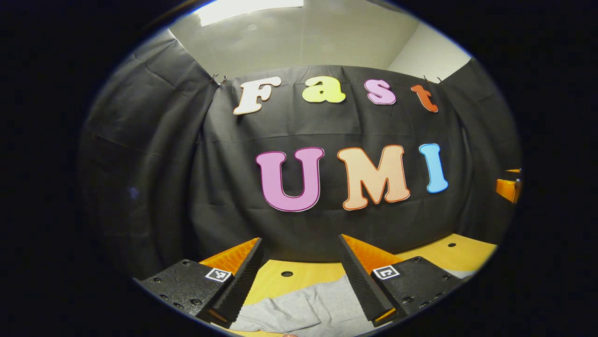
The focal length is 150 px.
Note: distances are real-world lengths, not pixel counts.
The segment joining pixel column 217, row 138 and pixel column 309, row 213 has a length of 25.1in.
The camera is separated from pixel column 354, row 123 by 25.4in.
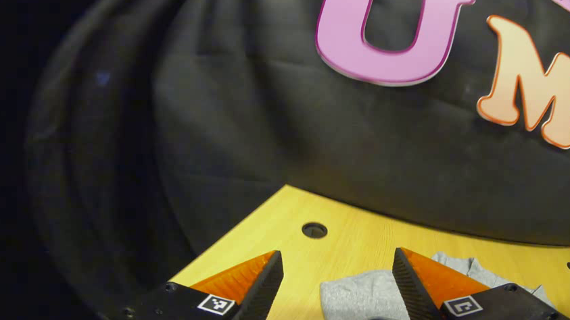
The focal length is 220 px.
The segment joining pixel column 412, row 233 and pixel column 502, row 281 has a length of 9.3in.
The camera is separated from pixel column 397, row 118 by 14.1in.
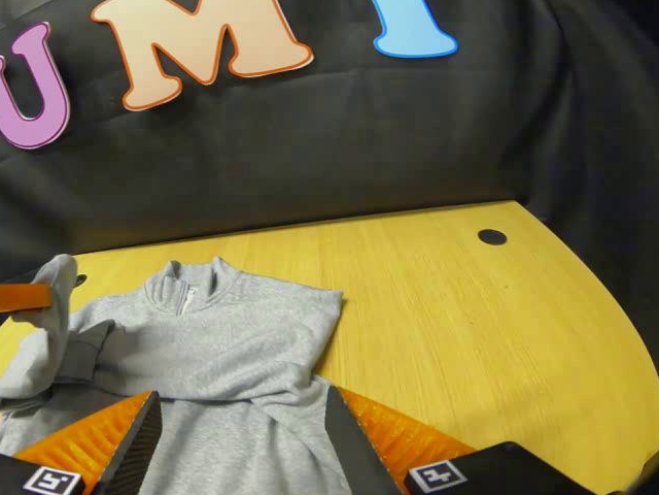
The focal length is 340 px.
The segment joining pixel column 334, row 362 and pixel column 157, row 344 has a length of 10.0in.
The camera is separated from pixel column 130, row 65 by 18.3in.
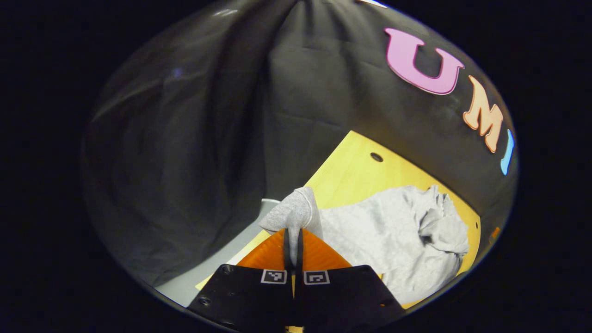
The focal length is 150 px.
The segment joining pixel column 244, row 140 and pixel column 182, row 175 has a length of 11.8in.
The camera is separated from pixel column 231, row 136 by 17.7in.
